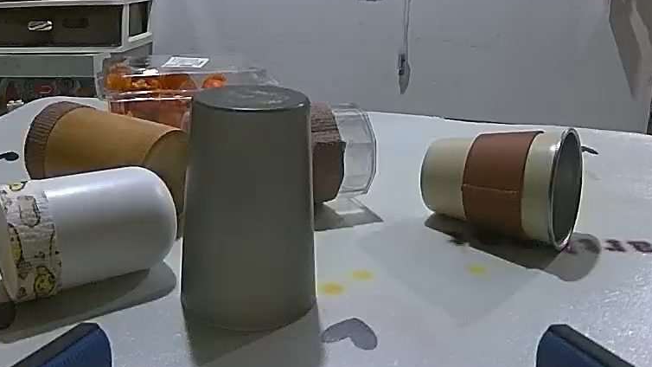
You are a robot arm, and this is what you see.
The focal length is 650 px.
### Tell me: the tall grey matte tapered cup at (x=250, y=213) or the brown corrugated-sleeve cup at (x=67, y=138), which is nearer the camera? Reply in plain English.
The closer one is the tall grey matte tapered cup.

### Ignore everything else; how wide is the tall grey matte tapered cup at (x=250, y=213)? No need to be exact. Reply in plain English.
I'd put it at 66 millimetres.

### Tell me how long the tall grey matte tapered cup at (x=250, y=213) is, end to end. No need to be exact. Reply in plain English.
Around 125 millimetres long.

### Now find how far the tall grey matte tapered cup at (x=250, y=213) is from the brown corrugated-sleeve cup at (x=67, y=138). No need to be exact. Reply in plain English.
Roughly 188 millimetres in a straight line.

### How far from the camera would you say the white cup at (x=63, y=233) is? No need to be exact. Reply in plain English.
I'd say 314 millimetres.

